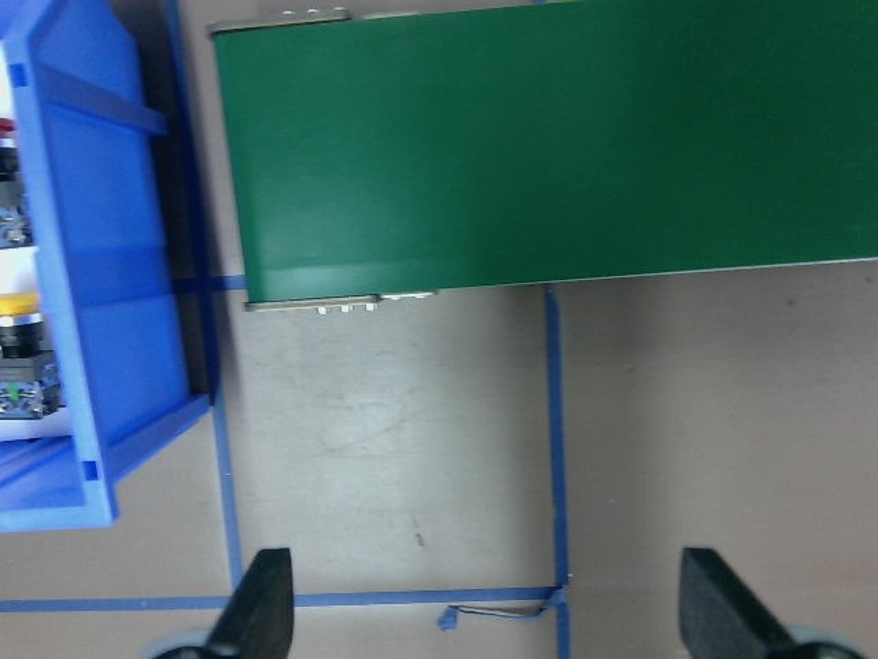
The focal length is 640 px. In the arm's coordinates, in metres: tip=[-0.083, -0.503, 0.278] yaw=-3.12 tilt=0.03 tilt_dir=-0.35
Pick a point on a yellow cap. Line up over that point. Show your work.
Yellow cap: pixel (14, 302)
Going straight down, the gripper lands at: (476, 372)
Offset right in the image ≈ -0.286 m
Offset up in the image ≈ 0.057 m
Image right, in the arm's axes = (cos(yaw), sin(yaw)) = (cos(-3.12), sin(-3.12)) = (-1.000, -0.022)
Image up, in the arm's axes = (-sin(yaw), cos(yaw)) = (0.022, -1.000)
Move = offset right × image right + offset up × image up = -0.286 × (-1.000, -0.022) + 0.057 × (0.022, -1.000) = (0.287, -0.051) m
New position = tip + move = (-0.083, -0.503) + (0.287, -0.051) = (0.204, -0.554) m
Distance to move = √(0.287² + (-0.051)²) = 0.291 m
Lined up before moving (within 0.02 m)? 0.291 ≥ 0.02, so no
